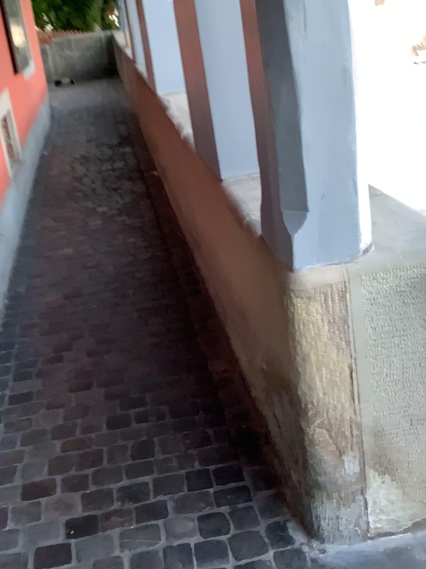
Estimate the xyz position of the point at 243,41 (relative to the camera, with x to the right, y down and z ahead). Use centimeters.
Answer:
(7, -52, 150)

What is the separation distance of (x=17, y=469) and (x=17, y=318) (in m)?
1.09

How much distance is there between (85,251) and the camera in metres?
3.97

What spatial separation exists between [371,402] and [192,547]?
60 cm

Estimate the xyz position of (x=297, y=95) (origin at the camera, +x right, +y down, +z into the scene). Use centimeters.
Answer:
(18, -39, 148)

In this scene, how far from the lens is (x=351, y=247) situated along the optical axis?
162 cm

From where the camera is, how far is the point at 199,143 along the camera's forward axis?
98.3 inches

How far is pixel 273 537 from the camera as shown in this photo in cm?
193

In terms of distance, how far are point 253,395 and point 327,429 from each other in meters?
0.33

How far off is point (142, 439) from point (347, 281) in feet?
3.40

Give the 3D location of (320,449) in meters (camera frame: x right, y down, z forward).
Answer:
(0.26, 0.40, 1.80)

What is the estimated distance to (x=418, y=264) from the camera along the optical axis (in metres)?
1.65

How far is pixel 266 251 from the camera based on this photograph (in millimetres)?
1658

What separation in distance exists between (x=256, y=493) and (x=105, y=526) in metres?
0.43

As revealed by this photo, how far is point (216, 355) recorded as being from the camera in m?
2.74

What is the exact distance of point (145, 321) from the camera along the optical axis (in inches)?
123

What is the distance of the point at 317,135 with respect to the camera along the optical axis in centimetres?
152
